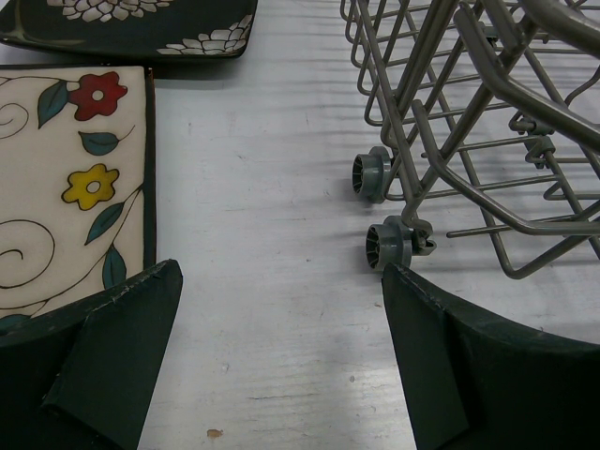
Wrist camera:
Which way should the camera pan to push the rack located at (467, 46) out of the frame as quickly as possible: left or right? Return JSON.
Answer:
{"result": "left"}
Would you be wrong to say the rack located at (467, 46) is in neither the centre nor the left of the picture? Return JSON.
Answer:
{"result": "no"}
